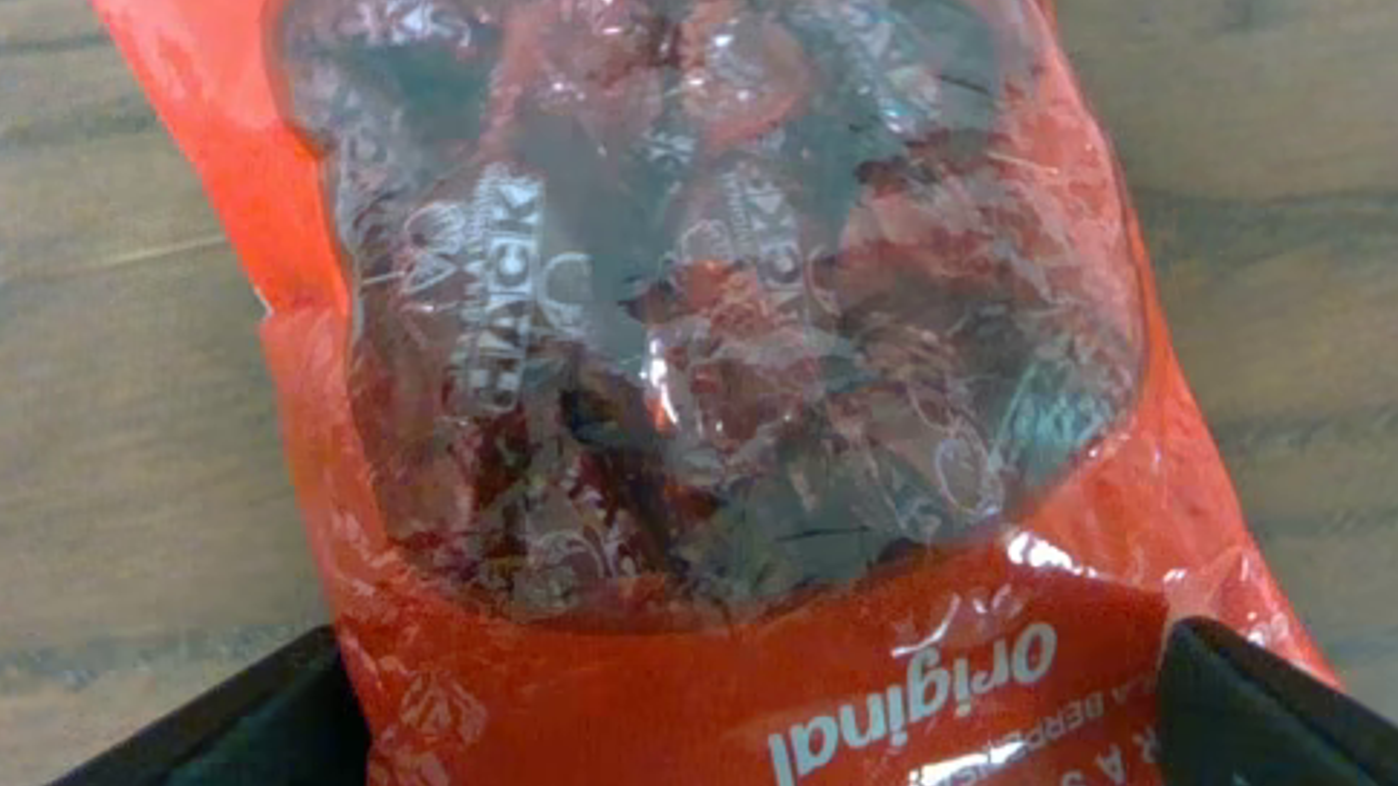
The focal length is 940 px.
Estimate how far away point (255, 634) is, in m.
0.108
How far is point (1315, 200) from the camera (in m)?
0.129
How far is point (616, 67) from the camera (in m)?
0.086
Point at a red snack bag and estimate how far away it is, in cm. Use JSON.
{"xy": [772, 507], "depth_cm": 7.8}
